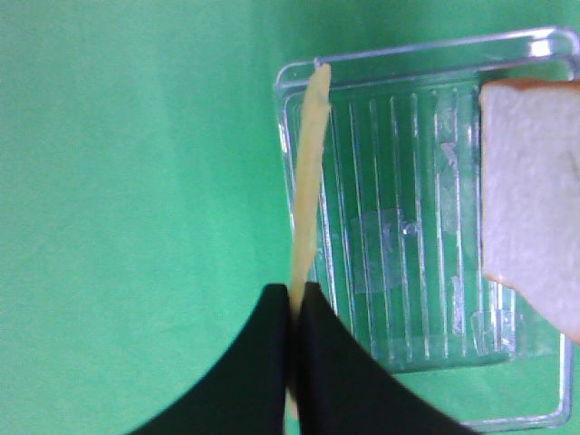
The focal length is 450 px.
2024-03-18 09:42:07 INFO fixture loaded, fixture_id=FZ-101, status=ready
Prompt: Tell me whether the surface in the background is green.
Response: Yes, it's green.

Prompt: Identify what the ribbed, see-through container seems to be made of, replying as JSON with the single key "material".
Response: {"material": "clear plastic"}

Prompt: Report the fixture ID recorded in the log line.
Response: The fixture ID is FZ-101.

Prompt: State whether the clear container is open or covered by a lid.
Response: Open, with no lid

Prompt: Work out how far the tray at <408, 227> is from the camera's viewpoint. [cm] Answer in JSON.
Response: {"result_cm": 26.6}

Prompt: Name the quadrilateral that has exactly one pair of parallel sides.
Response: A trapezoid (trapezium in British English)

